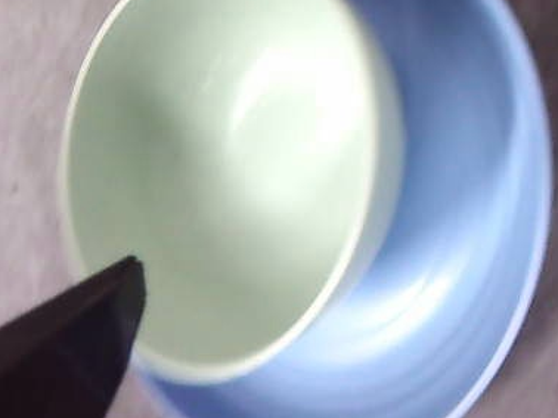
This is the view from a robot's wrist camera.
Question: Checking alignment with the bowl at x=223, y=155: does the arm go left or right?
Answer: left

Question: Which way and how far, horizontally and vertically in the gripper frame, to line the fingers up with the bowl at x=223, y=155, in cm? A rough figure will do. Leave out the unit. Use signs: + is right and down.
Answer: [-6, 5]

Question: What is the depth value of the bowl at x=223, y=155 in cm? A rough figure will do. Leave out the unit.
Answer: 28

